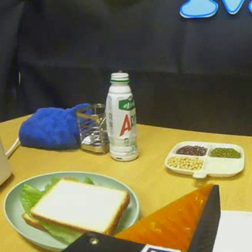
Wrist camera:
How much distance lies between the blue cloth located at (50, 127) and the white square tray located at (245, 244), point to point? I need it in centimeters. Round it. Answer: roughly 51 centimeters
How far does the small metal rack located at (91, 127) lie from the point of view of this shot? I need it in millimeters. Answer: roughly 597 millimeters
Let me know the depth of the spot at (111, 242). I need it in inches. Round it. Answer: roughly 4 inches
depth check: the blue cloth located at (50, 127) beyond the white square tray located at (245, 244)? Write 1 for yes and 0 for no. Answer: 1
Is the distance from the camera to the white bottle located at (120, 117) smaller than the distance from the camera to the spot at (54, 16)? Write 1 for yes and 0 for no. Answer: 1
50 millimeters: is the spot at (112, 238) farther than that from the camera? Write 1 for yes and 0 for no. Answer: 1
